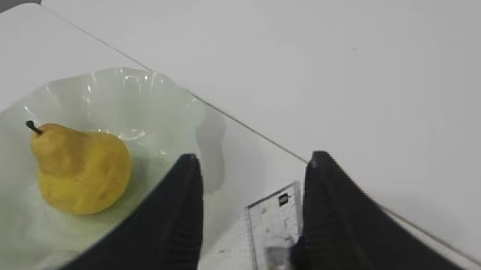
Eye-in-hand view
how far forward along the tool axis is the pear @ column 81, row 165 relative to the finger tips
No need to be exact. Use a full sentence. The remaining forward travel before the fingers are even with the pear @ column 81, row 165 is 20 centimeters.
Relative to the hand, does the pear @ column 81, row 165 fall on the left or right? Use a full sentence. For alignment with the pear @ column 81, row 165, the direction of travel is left.
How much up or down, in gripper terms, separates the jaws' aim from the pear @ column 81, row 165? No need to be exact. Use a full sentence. Seen from the wrist camera, the pear @ column 81, row 165 sits off the gripper axis vertically, at 14 centimeters down.
